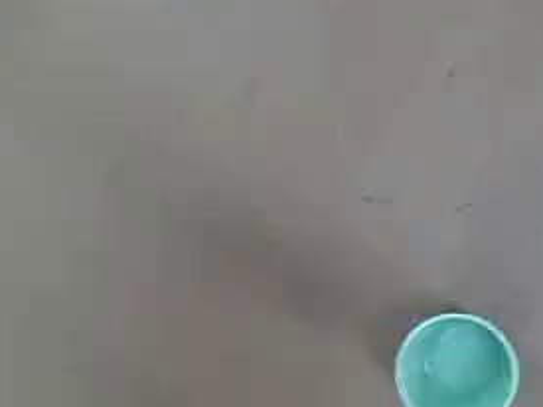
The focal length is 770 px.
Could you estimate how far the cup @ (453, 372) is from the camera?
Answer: It's 54.1 cm away.
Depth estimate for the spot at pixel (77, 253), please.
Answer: That's 66.4 cm.
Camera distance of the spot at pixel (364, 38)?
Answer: Approximately 59.2 cm.
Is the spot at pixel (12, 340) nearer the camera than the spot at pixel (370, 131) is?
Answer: Nope.
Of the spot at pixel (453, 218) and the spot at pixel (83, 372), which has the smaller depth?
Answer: The spot at pixel (453, 218) is nearer.
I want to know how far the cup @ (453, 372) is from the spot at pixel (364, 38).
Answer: About 26.2 cm, straight-line.
